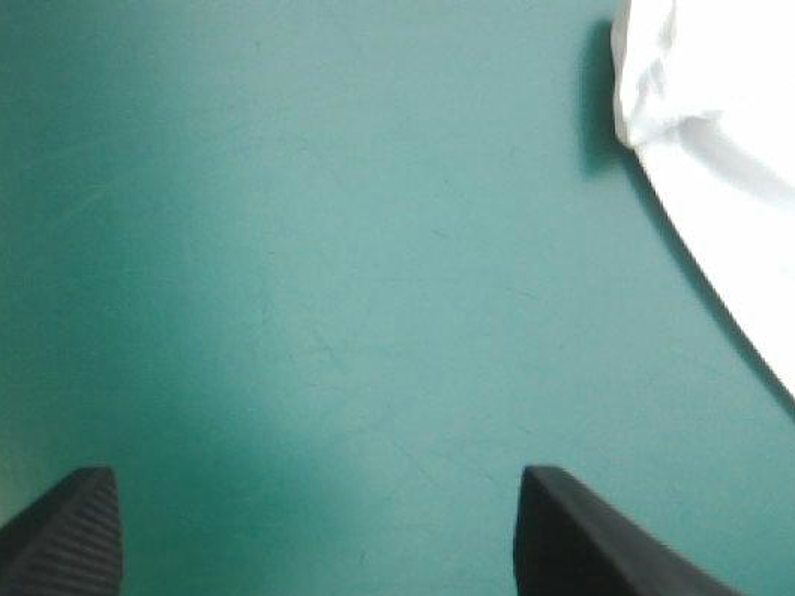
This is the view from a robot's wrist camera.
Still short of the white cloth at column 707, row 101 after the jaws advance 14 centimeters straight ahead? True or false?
True

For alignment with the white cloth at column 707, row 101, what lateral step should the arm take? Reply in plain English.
It comes to 15.7 centimeters to the right.

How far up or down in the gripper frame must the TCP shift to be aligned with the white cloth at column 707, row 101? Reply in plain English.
Looks like 4.9 centimeters up.

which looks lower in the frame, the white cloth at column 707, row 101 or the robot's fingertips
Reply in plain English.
The robot's fingertips are lower in the frame.

